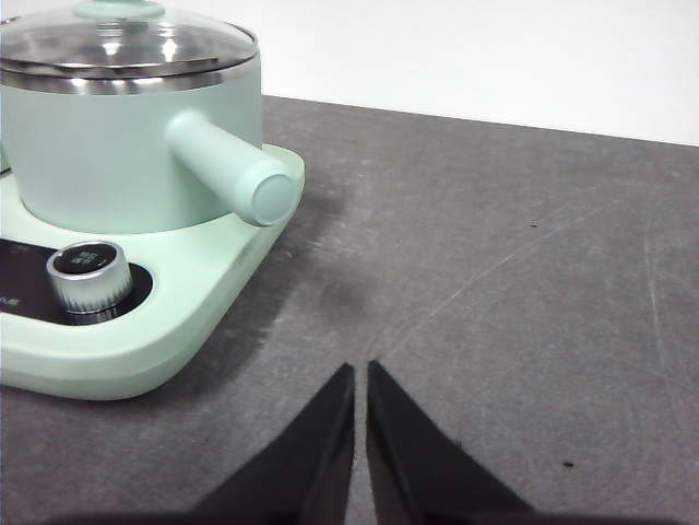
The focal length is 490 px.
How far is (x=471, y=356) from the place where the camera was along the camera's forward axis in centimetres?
30.0

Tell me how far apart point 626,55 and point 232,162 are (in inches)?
23.35

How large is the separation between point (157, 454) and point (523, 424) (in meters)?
0.183

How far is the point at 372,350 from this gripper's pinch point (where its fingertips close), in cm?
17.8

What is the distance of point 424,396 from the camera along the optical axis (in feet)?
0.890

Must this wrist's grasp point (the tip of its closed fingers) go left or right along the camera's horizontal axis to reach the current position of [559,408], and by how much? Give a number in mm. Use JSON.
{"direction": "right", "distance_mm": 109}

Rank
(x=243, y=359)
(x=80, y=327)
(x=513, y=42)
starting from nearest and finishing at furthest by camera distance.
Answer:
(x=80, y=327) → (x=243, y=359) → (x=513, y=42)

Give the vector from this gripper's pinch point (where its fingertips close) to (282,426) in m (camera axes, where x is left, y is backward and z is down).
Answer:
(0.039, -0.126, 0.054)

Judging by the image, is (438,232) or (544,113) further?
(544,113)

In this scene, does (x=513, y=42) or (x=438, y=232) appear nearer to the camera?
(x=438, y=232)

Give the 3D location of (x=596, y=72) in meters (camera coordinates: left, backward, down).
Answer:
(-0.305, -0.633, -0.241)

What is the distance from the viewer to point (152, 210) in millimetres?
281

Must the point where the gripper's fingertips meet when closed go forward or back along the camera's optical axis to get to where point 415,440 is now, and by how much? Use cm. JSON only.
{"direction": "back", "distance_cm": 3.9}

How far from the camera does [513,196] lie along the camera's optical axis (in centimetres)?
49.5

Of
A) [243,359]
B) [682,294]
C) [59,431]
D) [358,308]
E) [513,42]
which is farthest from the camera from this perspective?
[513,42]

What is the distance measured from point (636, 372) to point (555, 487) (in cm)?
10.6

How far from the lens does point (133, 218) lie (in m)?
0.280

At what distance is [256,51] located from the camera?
0.301 meters

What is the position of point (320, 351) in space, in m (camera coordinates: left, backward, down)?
(0.023, -0.295, 0.054)

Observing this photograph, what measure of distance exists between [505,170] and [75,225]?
1.414 ft

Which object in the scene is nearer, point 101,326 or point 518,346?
point 101,326

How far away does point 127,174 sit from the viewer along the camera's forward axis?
0.265m

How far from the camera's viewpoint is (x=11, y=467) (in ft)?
0.724

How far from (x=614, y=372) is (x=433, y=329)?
0.109 metres

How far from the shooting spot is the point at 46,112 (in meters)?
0.245

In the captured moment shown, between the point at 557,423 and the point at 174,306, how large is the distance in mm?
205

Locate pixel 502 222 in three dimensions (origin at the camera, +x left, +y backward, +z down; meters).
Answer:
(-0.132, -0.448, -0.035)
